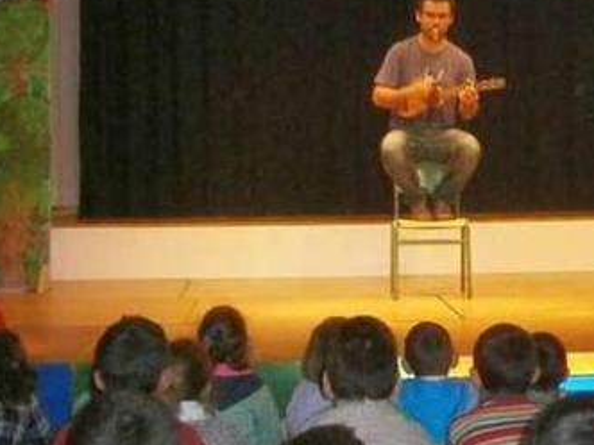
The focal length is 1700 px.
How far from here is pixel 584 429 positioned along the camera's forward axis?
214cm

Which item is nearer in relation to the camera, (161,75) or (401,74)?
(401,74)

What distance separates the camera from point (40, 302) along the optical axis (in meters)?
9.94

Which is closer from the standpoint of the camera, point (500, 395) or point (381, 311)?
point (500, 395)

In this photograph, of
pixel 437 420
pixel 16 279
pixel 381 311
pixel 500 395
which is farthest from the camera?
pixel 16 279

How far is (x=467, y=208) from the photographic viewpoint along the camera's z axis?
512 inches

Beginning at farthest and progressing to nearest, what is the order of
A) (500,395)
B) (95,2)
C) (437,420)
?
(95,2) → (437,420) → (500,395)

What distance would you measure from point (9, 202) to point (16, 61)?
89 cm

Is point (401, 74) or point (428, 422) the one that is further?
point (401, 74)

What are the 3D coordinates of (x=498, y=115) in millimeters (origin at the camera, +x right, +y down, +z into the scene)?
(1554, -832, 13066)

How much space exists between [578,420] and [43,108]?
8986mm

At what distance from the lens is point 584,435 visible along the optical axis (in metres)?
2.14

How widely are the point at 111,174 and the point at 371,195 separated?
198cm

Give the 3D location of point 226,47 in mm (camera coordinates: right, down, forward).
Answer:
(-530, -1329, 13026)

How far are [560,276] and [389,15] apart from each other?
305 centimetres

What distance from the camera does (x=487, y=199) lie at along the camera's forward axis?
13055 mm

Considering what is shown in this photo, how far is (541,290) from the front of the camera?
9.86 meters

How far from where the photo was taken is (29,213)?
1089cm

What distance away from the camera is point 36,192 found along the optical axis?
35.8 ft

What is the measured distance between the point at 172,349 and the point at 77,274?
290 inches

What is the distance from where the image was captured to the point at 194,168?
43.0 ft

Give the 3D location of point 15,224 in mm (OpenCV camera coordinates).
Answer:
(-1761, 14, 10885)

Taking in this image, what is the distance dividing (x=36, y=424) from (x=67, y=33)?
9.04 meters
